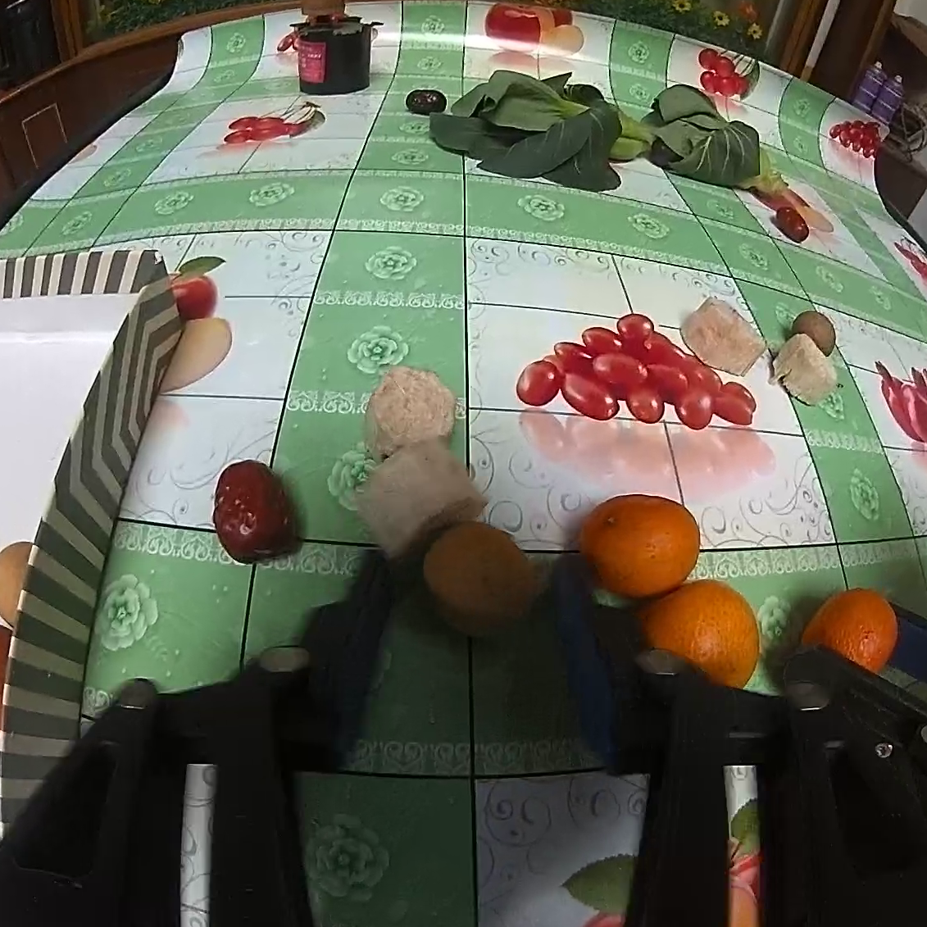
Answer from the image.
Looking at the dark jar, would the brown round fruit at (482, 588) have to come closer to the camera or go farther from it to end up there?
farther
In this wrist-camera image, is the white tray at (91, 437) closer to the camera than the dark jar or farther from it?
closer
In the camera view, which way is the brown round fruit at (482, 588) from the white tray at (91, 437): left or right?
right
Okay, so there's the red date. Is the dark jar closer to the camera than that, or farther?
farther
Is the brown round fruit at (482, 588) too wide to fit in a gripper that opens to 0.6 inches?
Yes.
